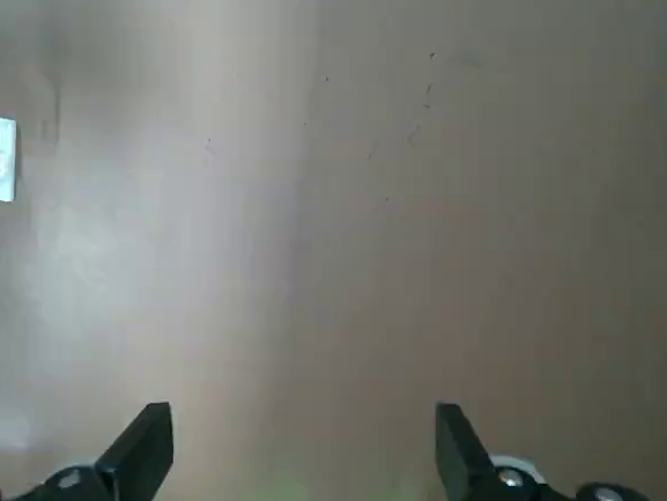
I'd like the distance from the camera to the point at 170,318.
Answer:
around 59.1 centimeters
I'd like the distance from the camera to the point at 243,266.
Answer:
around 57.2 centimeters
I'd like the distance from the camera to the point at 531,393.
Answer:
around 60.9 centimeters
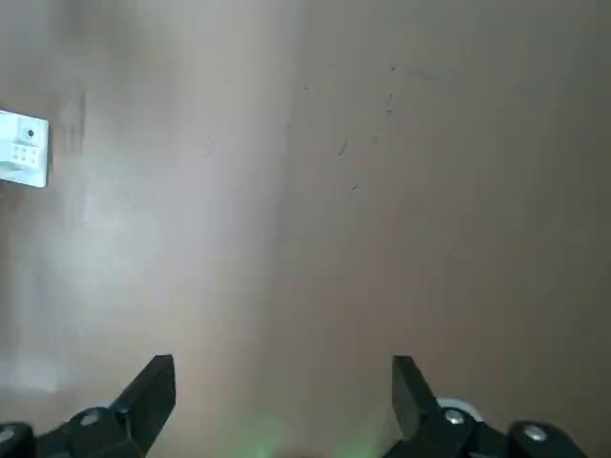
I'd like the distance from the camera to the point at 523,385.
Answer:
around 62.3 centimeters
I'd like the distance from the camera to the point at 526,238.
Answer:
around 56.2 centimeters
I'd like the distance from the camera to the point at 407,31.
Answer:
around 49.7 centimeters
